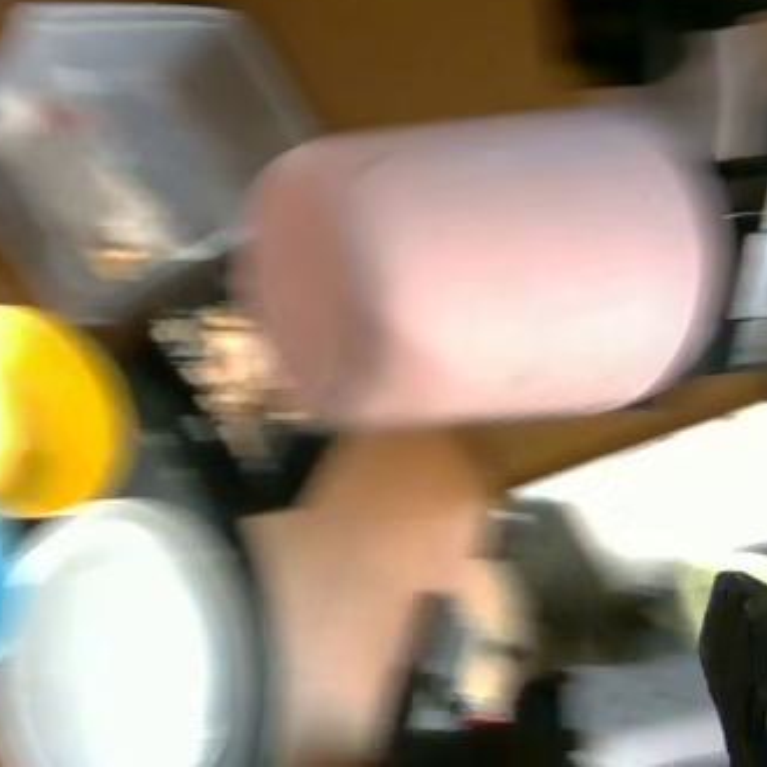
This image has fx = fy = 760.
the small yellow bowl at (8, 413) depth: 17 inches
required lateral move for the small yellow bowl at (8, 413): left
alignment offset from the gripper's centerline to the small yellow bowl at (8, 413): left 7 inches / down 6 inches
